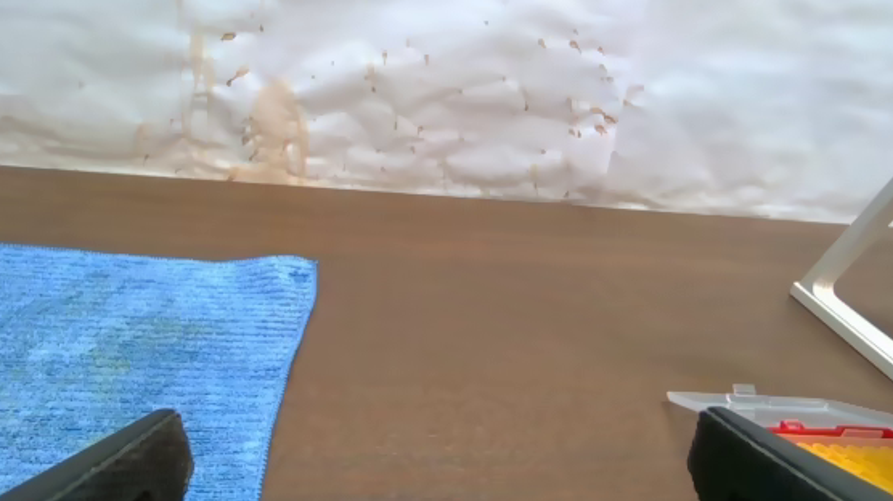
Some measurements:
**Question:** Do you know how far the fingertips are from the cloth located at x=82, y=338?
**Answer:** 14 inches

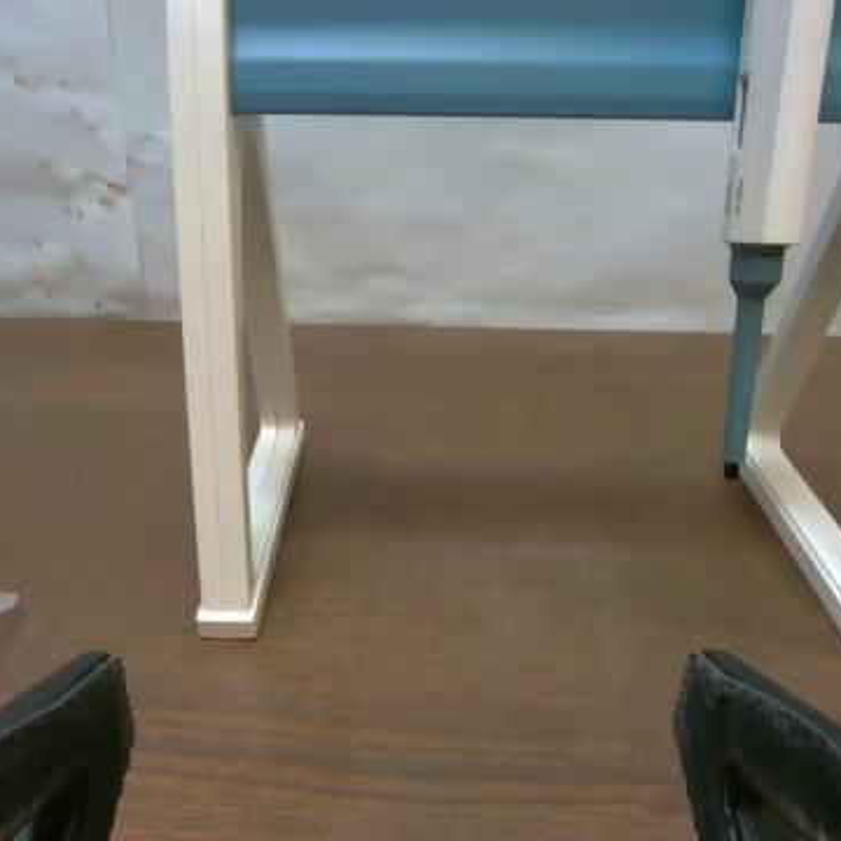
**Question:** Do you know how far the fingertips are from the blue bar located at x=622, y=59?
**Answer:** 10 inches

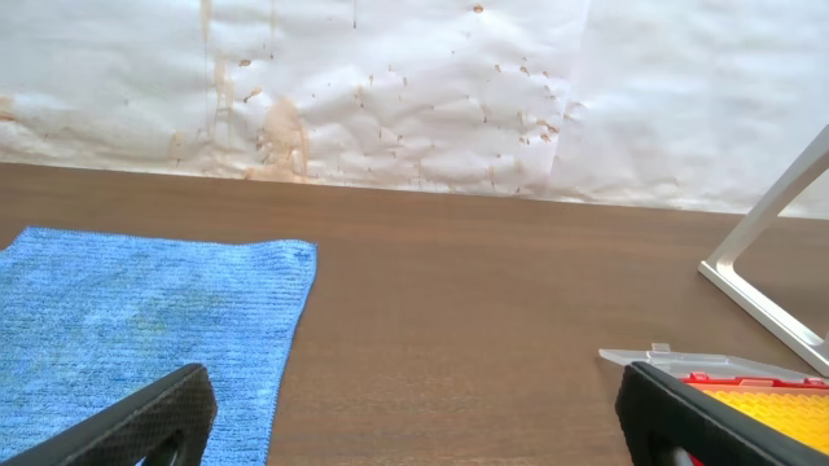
**Question:** Do you know how far the fingertips are from the cloth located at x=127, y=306?
**Answer:** 14 inches

